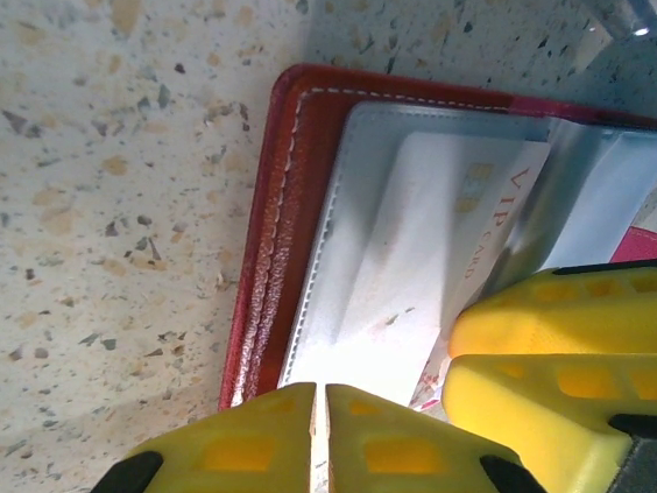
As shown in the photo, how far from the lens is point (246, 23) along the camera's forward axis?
0.061m

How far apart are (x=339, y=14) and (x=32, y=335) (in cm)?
6.7

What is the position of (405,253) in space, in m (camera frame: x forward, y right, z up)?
(0.096, 0.016, -0.001)

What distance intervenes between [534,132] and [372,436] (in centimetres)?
7.7

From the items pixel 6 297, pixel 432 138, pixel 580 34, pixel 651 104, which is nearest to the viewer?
pixel 6 297

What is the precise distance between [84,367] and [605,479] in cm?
9.2

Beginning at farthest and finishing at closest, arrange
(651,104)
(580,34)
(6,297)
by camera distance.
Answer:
1. (651,104)
2. (580,34)
3. (6,297)

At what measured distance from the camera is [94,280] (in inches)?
2.64

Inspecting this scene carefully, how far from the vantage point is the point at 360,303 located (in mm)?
96

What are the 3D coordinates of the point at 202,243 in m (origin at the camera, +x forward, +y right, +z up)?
(0.075, -0.021, 0.001)

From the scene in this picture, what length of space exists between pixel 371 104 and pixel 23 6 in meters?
0.046

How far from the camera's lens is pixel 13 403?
6.9 cm

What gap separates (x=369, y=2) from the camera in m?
0.071

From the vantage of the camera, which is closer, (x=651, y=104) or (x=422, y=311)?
(x=422, y=311)

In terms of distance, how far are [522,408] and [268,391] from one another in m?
0.052

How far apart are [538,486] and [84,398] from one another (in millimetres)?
71

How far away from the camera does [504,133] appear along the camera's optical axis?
0.319 ft

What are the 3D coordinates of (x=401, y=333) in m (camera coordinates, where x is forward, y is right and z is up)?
(0.112, 0.018, -0.021)

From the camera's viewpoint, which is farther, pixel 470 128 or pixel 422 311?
pixel 422 311

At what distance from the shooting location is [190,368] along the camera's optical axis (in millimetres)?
87

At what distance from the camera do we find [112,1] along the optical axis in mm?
51

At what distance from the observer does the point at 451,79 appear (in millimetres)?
89

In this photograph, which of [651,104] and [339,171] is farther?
[651,104]
